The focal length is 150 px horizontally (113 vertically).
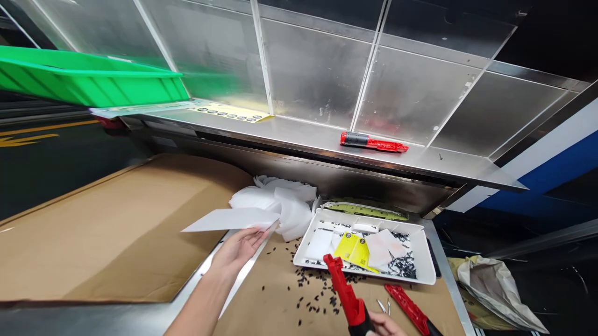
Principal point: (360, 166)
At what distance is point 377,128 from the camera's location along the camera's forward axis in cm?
40.0

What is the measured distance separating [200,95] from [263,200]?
424mm

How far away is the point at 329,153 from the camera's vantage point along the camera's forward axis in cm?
30.5

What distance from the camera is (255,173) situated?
1.992ft

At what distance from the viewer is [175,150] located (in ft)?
1.834

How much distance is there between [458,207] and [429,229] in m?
0.178

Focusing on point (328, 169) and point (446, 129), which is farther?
point (328, 169)

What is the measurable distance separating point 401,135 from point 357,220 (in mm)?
401

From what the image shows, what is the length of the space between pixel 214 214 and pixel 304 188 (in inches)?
10.49

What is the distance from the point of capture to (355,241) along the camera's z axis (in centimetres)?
49.2

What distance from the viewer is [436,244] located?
1.884ft

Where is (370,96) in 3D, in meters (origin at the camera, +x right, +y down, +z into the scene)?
(0.023, -0.212, 0.346)

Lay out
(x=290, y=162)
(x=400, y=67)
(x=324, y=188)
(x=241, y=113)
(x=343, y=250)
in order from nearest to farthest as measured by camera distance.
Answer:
(x=400, y=67), (x=241, y=113), (x=343, y=250), (x=290, y=162), (x=324, y=188)

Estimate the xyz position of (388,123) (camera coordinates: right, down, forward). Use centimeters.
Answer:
(7.3, -14.7, 38.8)

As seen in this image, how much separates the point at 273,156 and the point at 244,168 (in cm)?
16.7

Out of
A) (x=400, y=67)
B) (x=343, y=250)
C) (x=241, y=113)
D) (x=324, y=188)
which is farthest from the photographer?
(x=324, y=188)

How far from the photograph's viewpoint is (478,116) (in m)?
0.356

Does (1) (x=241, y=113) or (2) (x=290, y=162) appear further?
(2) (x=290, y=162)

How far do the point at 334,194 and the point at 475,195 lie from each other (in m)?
0.580

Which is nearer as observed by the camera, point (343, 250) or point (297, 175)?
point (343, 250)

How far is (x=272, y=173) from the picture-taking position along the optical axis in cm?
60.5

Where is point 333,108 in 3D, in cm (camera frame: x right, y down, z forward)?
(-6.6, -19.2, 37.6)

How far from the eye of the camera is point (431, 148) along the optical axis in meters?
0.424
